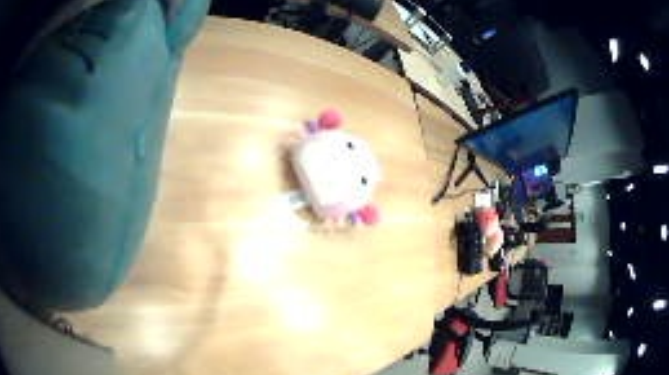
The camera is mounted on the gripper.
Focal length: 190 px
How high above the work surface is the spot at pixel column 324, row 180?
Its height is 72mm.
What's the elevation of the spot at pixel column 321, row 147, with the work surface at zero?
It's 77mm up.
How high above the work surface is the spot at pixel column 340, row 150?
It's 87mm up.
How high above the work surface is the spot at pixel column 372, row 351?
Its height is 0mm.
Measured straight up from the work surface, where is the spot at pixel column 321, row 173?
It's 71mm up.
